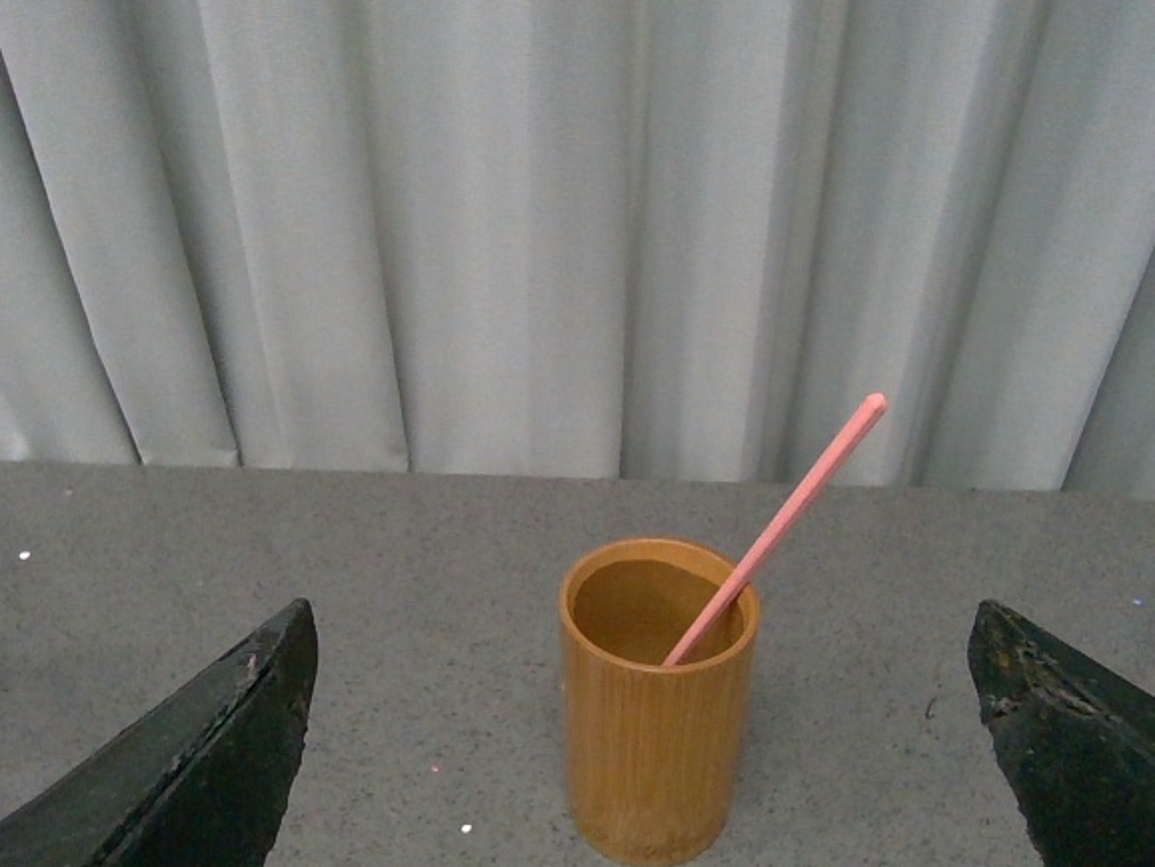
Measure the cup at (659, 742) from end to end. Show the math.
Physical span: about 14.9 cm
Edge pixels: (659, 538), (659, 866)
Span in the image = 866 - 538 = 328 px
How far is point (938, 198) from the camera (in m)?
0.53
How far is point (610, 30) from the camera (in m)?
0.48
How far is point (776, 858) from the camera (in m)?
0.37
